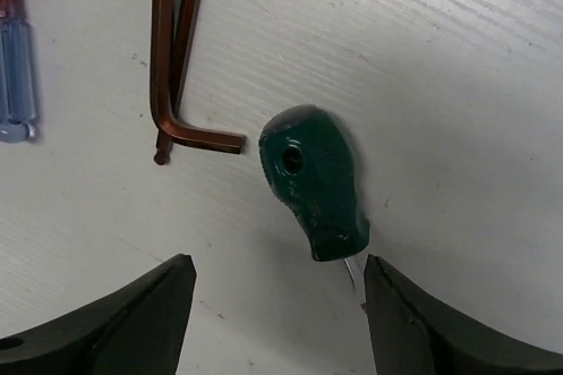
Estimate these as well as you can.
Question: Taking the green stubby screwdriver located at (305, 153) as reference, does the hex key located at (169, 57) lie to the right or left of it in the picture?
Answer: left

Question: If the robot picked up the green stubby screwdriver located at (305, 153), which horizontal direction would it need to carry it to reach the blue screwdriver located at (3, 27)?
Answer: left

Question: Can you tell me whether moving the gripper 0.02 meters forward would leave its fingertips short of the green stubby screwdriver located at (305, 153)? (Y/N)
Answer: Y

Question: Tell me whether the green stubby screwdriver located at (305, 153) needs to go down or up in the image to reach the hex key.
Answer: up

